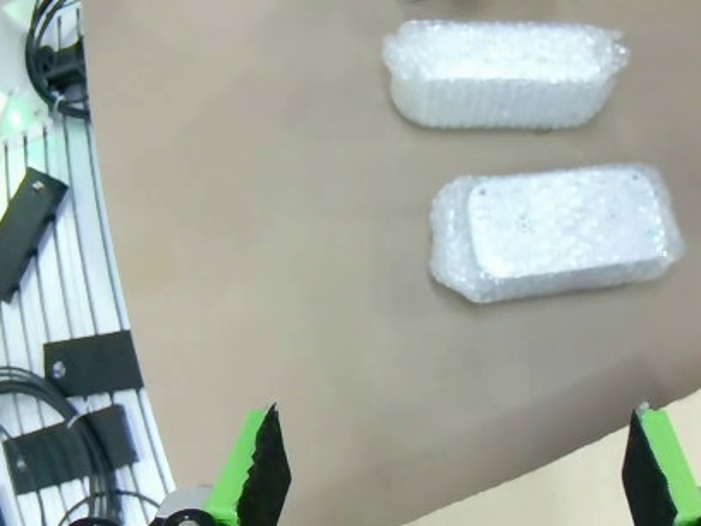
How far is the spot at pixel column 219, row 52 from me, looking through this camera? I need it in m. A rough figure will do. ~0.53 m
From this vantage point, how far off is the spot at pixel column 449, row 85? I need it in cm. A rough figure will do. ~42 cm
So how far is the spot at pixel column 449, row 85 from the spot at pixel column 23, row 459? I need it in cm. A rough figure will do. ~55 cm
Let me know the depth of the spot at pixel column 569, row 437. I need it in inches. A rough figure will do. ~16 in
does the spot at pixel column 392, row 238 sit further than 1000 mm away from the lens no
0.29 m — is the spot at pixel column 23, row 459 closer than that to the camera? no
